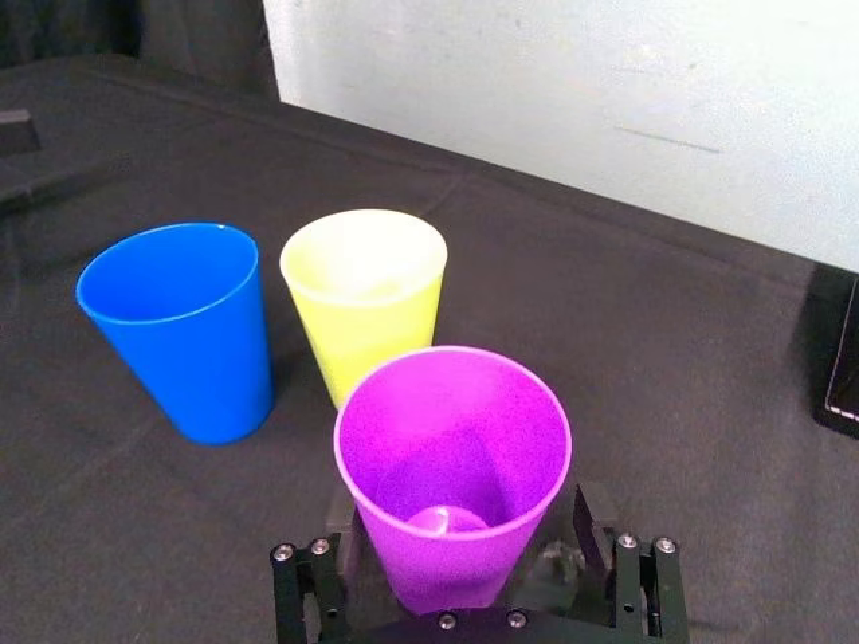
[request] Sanity check: how long is the blue cup located at (171, 294) really? Round it.
[reply] 9 centimetres
[request] What's the depth of the blue cup located at (171, 294) in this frame? Round it.
[reply] 23 centimetres
[request] Planning a pinch grasp: is the blue cup located at (171, 294) narrower than the 4.1 centimetres finger gap?
[reply] no
[request] The yellow-green cup located at (363, 271) — depth? Round it.
[reply] 24 centimetres
[request] What is the true 3D distance from the blue cup located at (171, 294) to the yellow-green cup located at (363, 271)? Round it.
[reply] 8 centimetres
